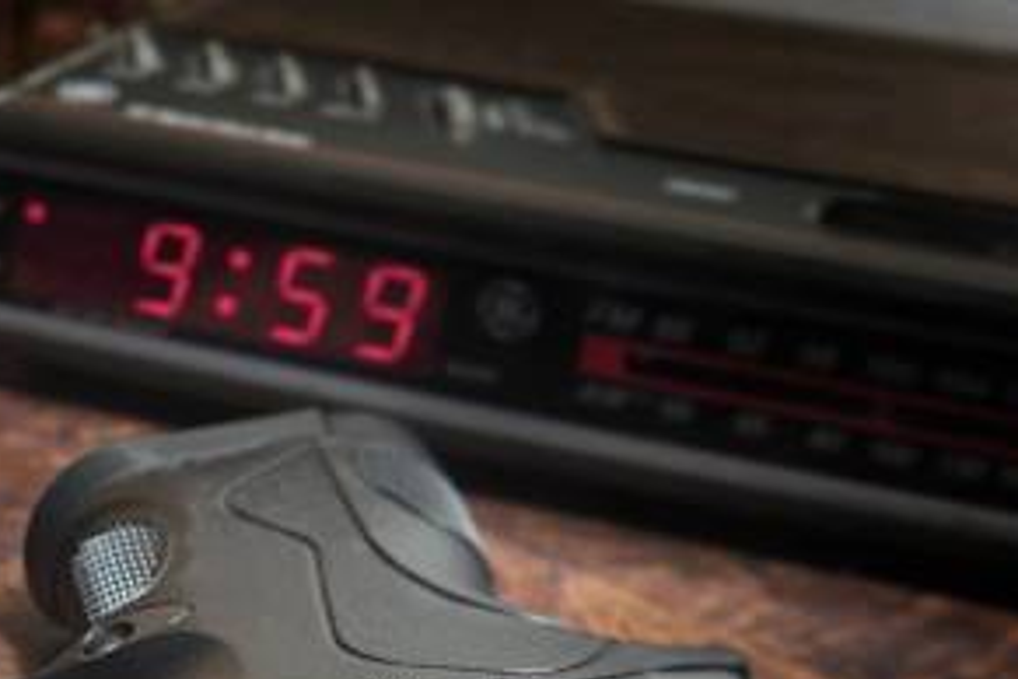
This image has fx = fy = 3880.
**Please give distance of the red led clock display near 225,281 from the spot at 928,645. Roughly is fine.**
Approximately 13 centimeters

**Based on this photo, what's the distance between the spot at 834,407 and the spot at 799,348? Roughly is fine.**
Approximately 1 centimeter

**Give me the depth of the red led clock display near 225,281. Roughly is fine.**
Approximately 63 centimeters

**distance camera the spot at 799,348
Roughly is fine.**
Approximately 59 centimeters

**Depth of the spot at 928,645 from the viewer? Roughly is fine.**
Approximately 59 centimeters

